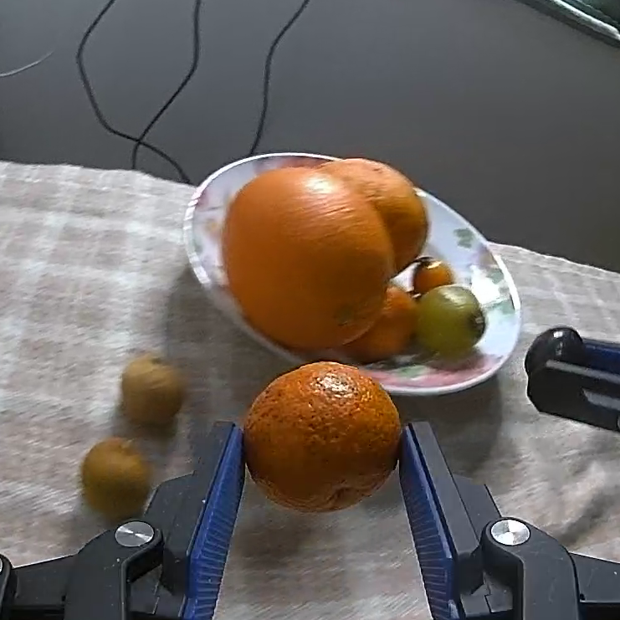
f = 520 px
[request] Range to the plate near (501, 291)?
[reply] 27.1 centimetres
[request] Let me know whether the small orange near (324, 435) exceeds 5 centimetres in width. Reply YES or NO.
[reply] NO
